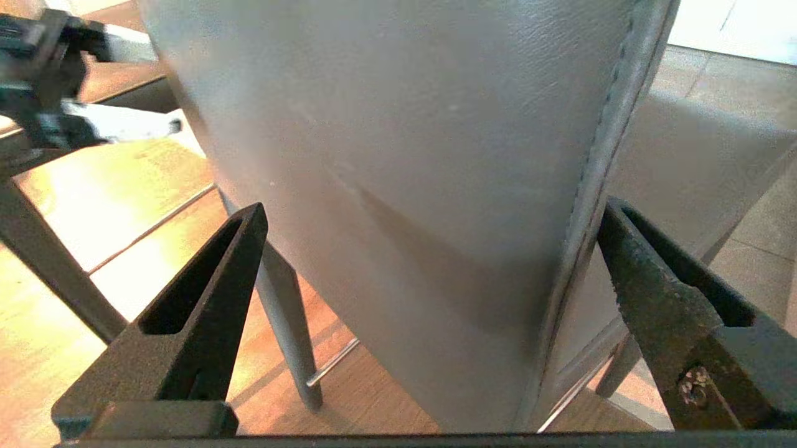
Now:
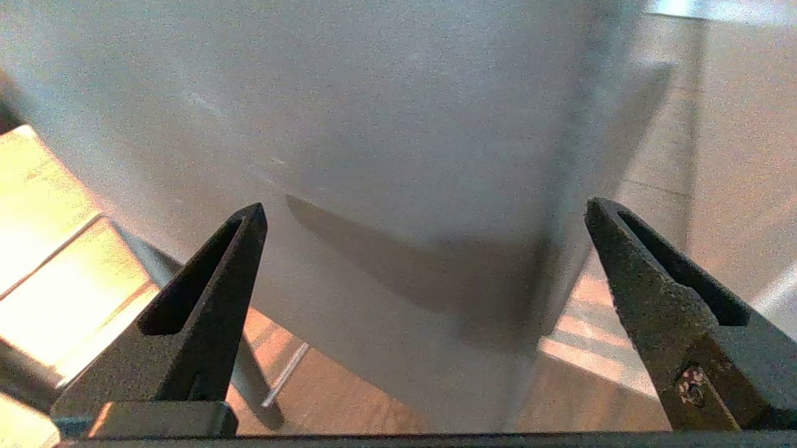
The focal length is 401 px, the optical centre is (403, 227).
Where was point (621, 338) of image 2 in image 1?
hidden
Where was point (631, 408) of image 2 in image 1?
out of view
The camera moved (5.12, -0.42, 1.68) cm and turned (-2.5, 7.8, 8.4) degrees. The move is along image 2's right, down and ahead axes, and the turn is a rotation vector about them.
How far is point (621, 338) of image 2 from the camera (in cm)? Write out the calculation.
Same point in image 1: hidden, so can't triangulate
Depth by eye ~ 77.1 cm
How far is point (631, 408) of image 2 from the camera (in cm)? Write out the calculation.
Same point in image 1: out of view, so can't triangulate
Depth by eye ~ 68.2 cm
